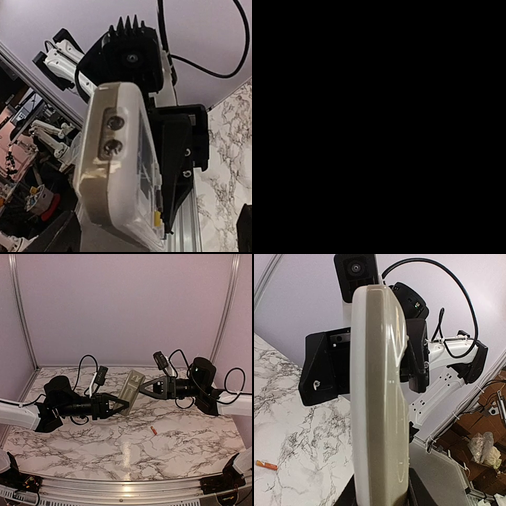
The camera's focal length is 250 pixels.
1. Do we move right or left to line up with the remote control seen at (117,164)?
Left, judging by the image.
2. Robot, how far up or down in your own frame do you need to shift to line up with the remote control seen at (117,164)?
A correction of 4.1 cm up.
